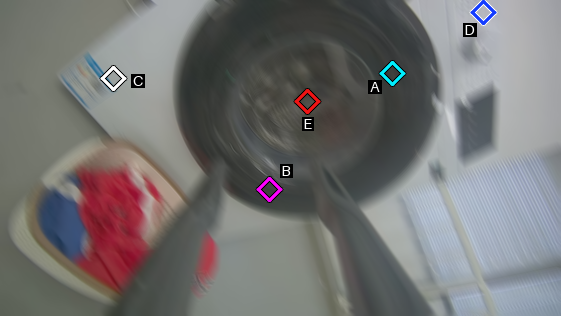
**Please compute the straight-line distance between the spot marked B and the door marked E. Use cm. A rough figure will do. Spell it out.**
twenty-two centimetres

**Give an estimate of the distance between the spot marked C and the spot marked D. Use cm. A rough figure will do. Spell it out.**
seventy centimetres

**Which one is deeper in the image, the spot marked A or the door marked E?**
the door marked E

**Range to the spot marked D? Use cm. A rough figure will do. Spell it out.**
thirty-four centimetres

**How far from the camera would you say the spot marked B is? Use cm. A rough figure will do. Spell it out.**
fifty-two centimetres

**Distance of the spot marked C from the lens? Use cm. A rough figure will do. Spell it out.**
forty-four centimetres

